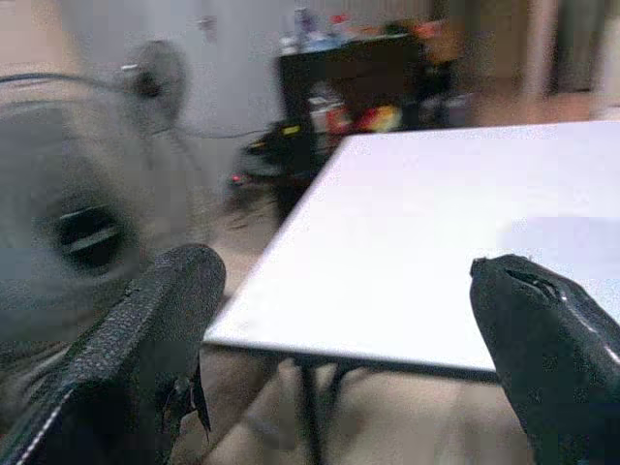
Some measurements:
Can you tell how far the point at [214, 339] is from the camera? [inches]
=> Approx. 14.2 in
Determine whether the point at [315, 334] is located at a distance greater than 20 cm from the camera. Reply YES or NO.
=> YES
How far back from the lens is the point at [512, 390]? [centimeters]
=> Approx. 8.3 cm
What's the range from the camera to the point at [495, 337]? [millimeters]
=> Approx. 90 mm
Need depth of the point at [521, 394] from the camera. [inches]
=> Approx. 3.1 in
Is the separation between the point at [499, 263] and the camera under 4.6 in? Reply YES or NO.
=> YES
